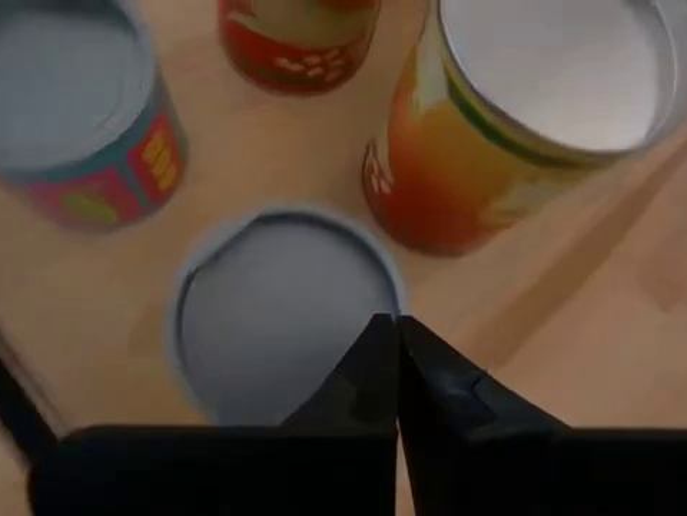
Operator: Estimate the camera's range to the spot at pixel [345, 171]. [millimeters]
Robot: ~203 mm
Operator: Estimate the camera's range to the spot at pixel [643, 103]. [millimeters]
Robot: ~116 mm
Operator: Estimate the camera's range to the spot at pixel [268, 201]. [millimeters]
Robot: ~194 mm
